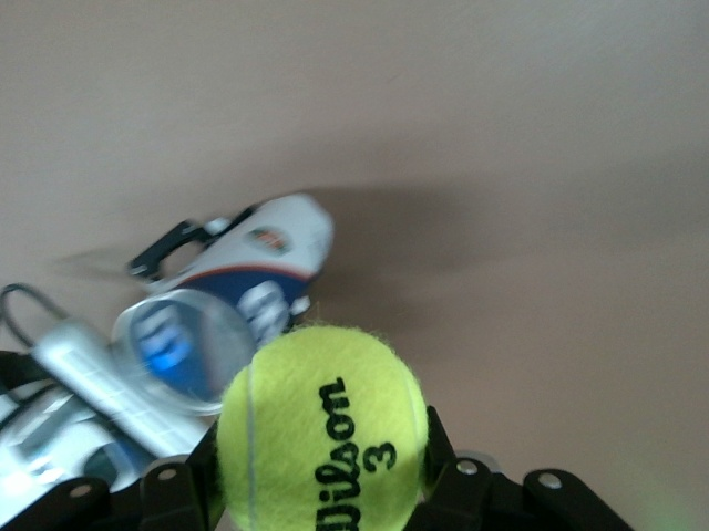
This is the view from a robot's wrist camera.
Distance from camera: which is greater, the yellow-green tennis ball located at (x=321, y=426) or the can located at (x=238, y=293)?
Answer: The can
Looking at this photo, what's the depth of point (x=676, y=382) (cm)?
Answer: 40 centimetres
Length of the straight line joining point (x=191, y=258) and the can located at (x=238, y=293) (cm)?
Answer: 22 centimetres
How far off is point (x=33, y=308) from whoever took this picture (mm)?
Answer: 510 millimetres
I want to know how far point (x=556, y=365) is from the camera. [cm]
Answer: 41 centimetres
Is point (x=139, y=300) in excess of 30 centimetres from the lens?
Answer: Yes
